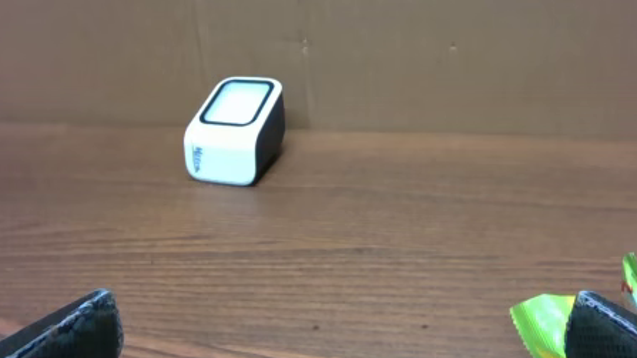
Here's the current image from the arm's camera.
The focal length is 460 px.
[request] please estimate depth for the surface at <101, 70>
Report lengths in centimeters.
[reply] Approximately 69.4 centimeters
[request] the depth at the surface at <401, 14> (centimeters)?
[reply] Approximately 55.6 centimeters
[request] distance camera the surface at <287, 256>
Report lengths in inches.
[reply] Approximately 16.3 inches
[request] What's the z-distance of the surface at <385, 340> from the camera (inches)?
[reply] Approximately 12.8 inches
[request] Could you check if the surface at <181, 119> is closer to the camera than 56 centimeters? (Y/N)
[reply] N
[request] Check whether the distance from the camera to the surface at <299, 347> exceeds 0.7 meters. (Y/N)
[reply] N
